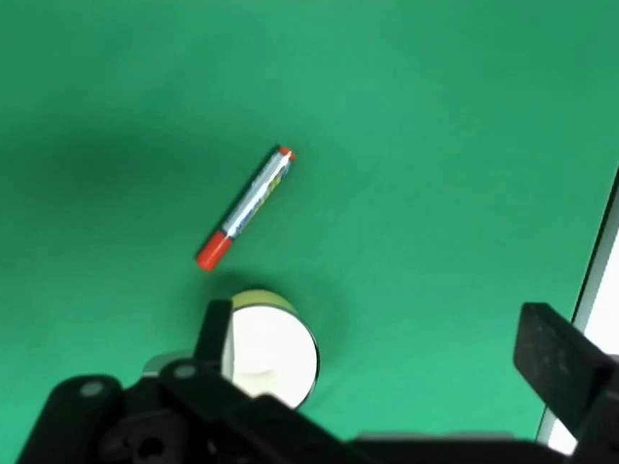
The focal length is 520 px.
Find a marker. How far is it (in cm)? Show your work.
Position in the image: (246, 207)
Opposite edges: (201, 267), (289, 150)
Size in the image = √((289 - 201)² + (267 - 150)²) = 146 px
True size ≈ 12.9 cm
Distance from the camera = focal length × true size / size in the image = 520 × 12.9 / 146 = 45.9 cm
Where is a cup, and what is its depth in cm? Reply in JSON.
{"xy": [273, 352], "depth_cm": 40.8}
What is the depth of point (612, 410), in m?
0.095
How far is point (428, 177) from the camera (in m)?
0.486
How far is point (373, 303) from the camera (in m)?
0.499
